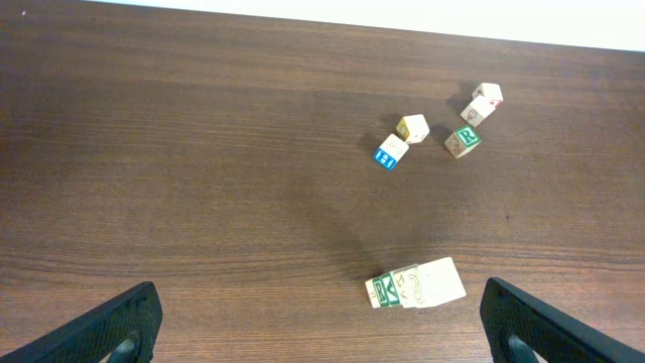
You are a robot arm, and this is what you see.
Which way, and how far, should the hand shift sideways to be centered on the block near column 413, row 130? Reply in plain English.
For the block near column 413, row 130: 12.5 centimetres right.
how far in front of the tool tip is the block near column 413, row 130, along the approach
Reply in plain English.
Around 36.7 centimetres to go.
